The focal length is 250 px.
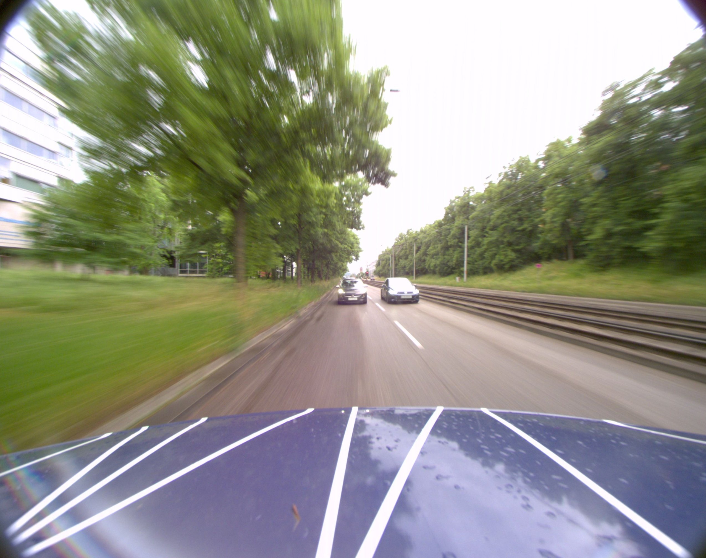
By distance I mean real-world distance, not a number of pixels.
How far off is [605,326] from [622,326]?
0.80 metres

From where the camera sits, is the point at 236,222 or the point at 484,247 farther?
the point at 484,247

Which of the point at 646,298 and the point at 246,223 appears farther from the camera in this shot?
the point at 646,298

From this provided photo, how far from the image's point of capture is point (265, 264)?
10267 mm

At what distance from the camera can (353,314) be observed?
11.1m

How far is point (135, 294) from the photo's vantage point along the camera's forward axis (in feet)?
36.0

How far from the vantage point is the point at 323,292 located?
19.3 metres

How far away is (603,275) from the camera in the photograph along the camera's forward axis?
21.0m

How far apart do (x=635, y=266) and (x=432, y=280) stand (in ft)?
118

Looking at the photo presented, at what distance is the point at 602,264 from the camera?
876 inches

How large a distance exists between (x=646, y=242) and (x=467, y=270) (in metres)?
27.0

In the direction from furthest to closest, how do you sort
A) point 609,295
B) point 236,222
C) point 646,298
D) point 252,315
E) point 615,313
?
point 609,295, point 646,298, point 615,313, point 236,222, point 252,315

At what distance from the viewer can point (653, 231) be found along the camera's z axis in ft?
54.6

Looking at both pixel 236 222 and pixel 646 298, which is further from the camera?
pixel 646 298

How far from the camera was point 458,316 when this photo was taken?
9844mm

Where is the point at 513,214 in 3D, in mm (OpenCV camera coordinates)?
(22066, -8907, 34422)

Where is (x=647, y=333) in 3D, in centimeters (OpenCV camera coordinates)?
(839, 154, 704)

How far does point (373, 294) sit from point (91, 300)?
17.4 metres

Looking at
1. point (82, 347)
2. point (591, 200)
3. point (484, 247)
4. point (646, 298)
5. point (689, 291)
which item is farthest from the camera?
point (484, 247)

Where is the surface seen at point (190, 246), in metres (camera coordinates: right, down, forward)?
(-13.68, -2.74, 21.41)

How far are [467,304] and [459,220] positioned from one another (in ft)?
123

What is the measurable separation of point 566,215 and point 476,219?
921 inches

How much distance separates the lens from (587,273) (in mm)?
22915
